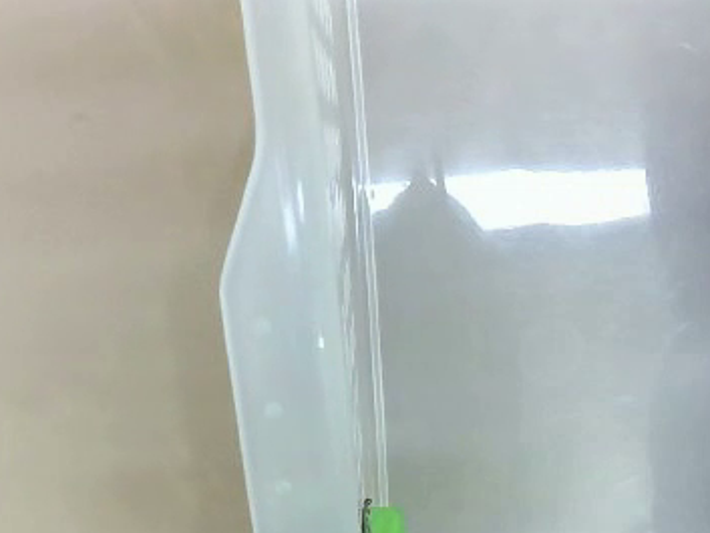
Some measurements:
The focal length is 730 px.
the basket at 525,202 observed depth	6.5 inches
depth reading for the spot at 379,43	6.1 inches
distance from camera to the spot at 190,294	6.4 inches
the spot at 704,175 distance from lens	6.6 inches
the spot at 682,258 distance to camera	6.7 inches
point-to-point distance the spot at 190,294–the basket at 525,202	3.1 inches
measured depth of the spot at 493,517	7.0 inches
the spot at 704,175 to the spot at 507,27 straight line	2.4 inches
